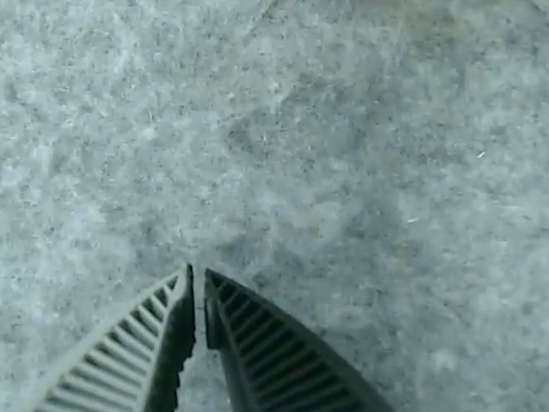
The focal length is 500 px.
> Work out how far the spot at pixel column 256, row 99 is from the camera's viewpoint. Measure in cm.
16.3 centimetres
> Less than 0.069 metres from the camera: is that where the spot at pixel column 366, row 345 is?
No
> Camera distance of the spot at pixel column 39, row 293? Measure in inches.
5.8 inches
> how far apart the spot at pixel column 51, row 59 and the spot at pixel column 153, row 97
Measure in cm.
3.6 centimetres
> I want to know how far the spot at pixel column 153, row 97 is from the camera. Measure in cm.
16.3 centimetres
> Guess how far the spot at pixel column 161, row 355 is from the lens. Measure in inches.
3.9 inches
